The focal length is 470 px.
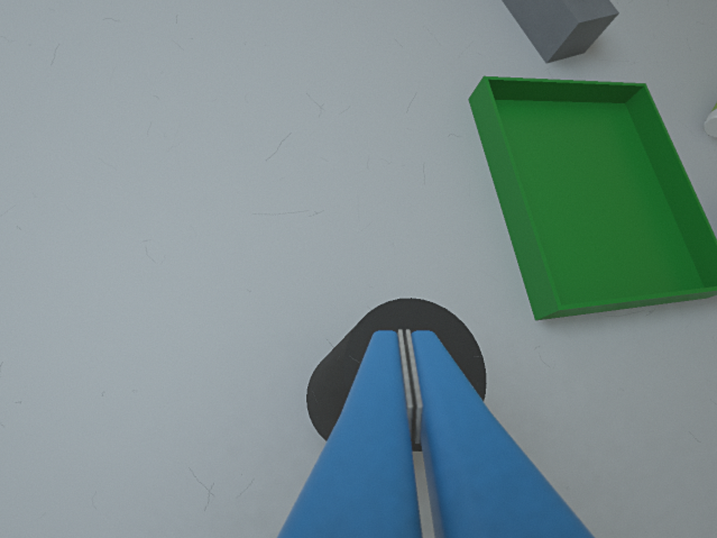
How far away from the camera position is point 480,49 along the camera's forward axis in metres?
0.320

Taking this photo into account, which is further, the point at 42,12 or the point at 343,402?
the point at 42,12

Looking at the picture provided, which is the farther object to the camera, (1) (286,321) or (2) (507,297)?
(2) (507,297)

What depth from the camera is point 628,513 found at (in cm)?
22.7

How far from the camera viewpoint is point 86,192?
0.219m

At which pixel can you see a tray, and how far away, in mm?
[593, 195], 292 mm

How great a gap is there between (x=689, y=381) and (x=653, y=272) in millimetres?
64

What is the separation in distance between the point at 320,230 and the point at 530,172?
0.138 m

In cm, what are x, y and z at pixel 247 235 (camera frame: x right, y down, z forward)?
(-5.4, -1.6, 23.1)

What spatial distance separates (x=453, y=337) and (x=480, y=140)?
6.92 inches

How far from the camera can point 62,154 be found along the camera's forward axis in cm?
22.3

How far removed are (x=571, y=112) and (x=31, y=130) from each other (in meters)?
0.313

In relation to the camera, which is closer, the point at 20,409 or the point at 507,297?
the point at 20,409

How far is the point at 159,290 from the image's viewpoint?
0.211 metres

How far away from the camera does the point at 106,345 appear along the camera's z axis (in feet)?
0.649

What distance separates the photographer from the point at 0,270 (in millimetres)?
198

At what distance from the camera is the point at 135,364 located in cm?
19.8

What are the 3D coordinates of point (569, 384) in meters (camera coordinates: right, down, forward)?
(0.109, 0.060, 0.245)
